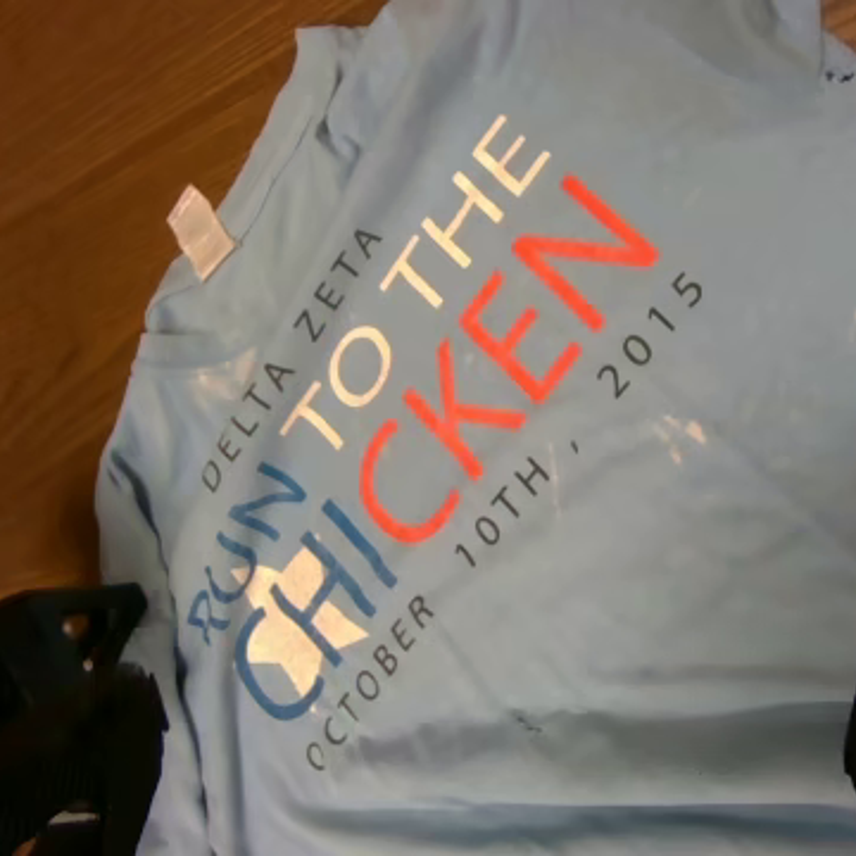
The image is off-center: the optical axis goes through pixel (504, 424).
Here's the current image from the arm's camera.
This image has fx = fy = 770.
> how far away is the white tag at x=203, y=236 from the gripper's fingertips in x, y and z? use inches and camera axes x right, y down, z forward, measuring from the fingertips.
(-6.4, -5.4, 12.6)
